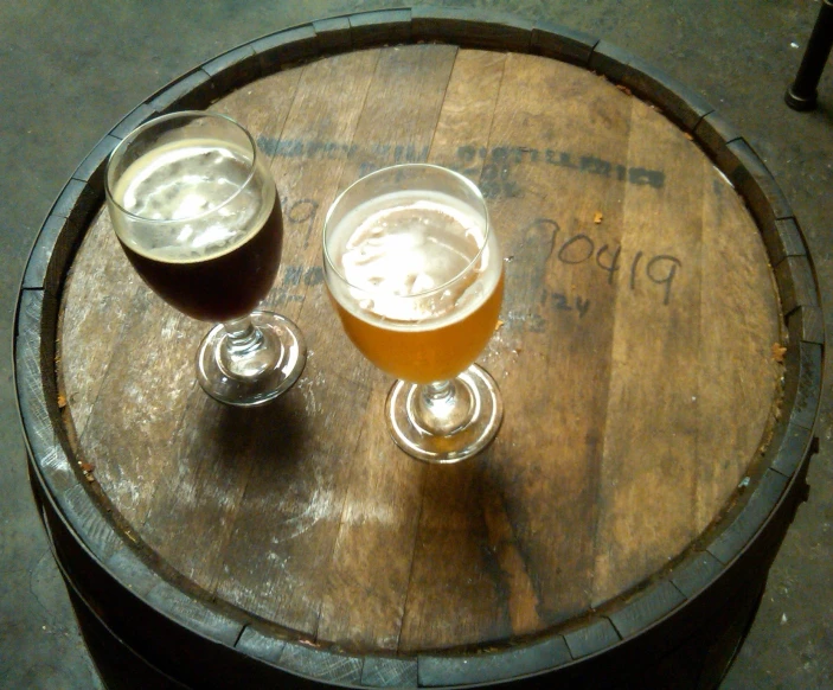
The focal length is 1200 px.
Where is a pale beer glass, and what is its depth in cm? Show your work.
Pixel: (421, 301)
Endpoints: (392, 168), (454, 460)
Size in the image = sqrt((454 - 392)**2 + (460 - 168)**2) = 299 px
Physical size ~ 14.3 cm
Depth = focal length * physical size / size in the image = 1200 * 14.3 / 299 = 57.4 cm
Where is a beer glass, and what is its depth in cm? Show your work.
Pixel: (207, 244)
Endpoints: (160, 119), (267, 401)
Size in the image = sqrt((267 - 160)**2 + (401 - 119)**2) = 302 px
Physical size ~ 15.4 cm
Depth = focal length * physical size / size in the image = 1200 * 15.4 / 302 = 61.2 cm
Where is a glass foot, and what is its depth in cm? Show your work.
Pixel: (446, 417)
Endpoints: (388, 428), (502, 406)
Size in the image = sqrt((502 - 388)**2 + (428 - 406)**2) = 116 px
Physical size ~ 6.3 cm
Depth = focal length * physical size / size in the image = 1200 * 6.3 / 116 = 65.2 cm
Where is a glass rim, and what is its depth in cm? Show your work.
Pixel: (389, 170)
Endpoints: (324, 250), (488, 210)
Size in the image = sqrt((488 - 324)**2 + (250 - 210)**2) = 169 px
Physical size ~ 7.8 cm
Depth = focal length * physical size / size in the image = 1200 * 7.8 / 169 = 55.4 cm
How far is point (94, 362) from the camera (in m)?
0.67
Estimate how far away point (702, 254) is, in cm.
68.2
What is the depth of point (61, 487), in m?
0.62
